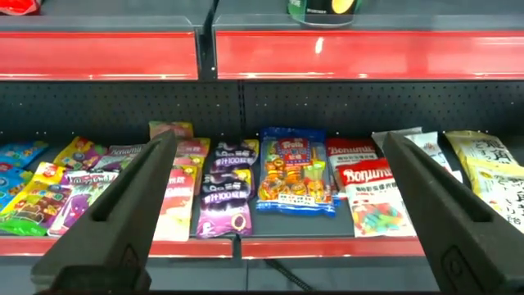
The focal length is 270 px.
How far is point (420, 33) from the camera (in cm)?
22.9
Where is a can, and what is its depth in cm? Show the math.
Position in the image: (321, 13)
Edge pixels: (289, 13), (354, 13)
Span in pixels = 354 − 289 = 65 px
Physical span ≈ 5.6 cm
Depth = focal length × physical span ÷ span in pixels = 270 × 5.6 ÷ 65 = 23.3 cm
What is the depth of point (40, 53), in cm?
23.7
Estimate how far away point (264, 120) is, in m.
0.680
